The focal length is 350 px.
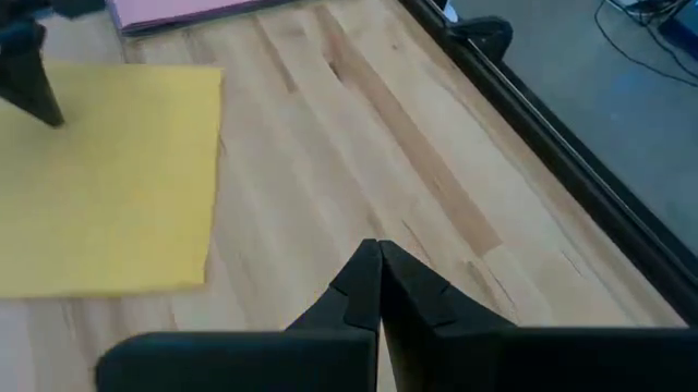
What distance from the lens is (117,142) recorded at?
1.033 ft

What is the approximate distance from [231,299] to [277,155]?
0.13 m

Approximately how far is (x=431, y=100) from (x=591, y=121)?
1.60m

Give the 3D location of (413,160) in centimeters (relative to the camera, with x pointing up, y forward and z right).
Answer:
(3.7, 33.6, 6.4)

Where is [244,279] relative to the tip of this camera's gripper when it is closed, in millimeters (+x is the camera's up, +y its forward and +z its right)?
(-41, 160, -87)

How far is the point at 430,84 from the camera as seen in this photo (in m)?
0.38

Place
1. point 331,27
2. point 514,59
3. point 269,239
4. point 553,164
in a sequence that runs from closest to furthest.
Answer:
point 269,239 < point 553,164 < point 331,27 < point 514,59

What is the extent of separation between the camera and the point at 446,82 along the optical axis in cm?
38.8

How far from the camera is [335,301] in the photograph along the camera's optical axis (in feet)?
0.22

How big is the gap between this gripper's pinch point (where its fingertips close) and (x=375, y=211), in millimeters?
198

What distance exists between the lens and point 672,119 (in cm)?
164.0

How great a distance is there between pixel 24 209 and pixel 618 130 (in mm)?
1994

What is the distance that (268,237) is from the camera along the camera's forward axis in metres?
0.29

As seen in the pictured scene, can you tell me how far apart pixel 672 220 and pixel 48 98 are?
188.1 cm

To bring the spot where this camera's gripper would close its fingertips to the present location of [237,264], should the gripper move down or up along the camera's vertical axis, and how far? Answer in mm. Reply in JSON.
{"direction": "down", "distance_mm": 31}

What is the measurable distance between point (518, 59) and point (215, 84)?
1.78m

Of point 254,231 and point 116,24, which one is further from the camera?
point 116,24

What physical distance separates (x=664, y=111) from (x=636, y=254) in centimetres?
189.0

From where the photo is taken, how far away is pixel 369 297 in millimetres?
69

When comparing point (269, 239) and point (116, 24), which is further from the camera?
point (116, 24)

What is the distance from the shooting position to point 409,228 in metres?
0.30

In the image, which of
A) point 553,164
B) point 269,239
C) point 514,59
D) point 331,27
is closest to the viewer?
point 269,239

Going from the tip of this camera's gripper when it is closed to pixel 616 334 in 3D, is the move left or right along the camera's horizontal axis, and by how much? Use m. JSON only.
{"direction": "right", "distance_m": 0.017}

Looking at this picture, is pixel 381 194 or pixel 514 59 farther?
pixel 514 59

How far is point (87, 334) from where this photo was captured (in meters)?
0.24

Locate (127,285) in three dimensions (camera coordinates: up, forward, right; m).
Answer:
(-0.063, 0.258, -0.160)

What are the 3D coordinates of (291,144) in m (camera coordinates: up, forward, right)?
(0.052, 0.332, -0.051)
